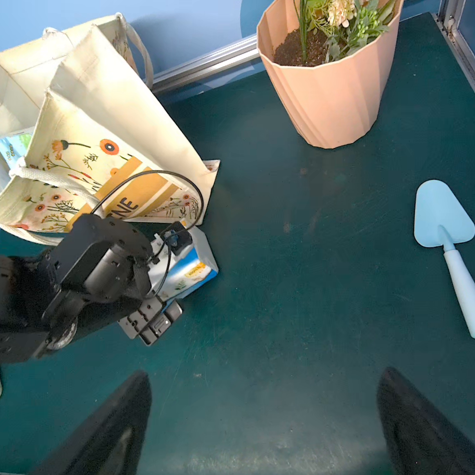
For alignment with the ribbed peach flowerpot, the direction of travel is right.
For alignment with the pale blue trowel, the direction of travel is right.
For alignment with the bag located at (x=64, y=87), the direction of travel is left.
Going by the hand-eye camera, the hand must shift toward the bag up.
The up/down move of the end effector in its own frame that lines it up with the ribbed peach flowerpot is 8 cm up.
